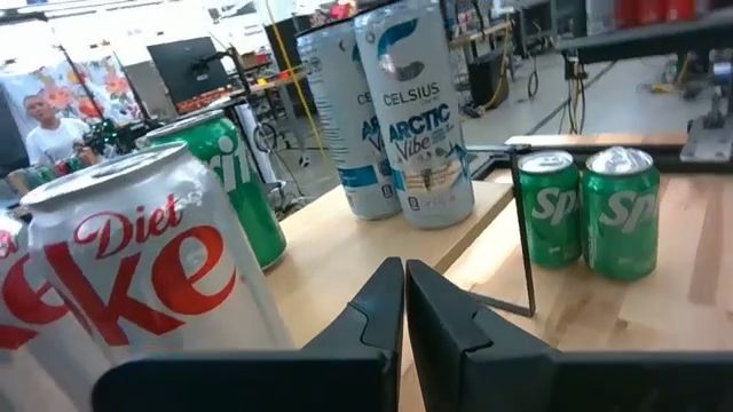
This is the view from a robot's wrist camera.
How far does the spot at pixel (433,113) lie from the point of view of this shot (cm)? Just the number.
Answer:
24.2
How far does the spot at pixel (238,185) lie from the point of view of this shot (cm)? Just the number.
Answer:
25.8
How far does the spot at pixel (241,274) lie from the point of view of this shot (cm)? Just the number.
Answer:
14.3
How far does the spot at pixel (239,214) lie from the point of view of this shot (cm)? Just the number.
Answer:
26.2
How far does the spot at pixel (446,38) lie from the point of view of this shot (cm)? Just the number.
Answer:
23.7
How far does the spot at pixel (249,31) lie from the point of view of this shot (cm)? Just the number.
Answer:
476.6
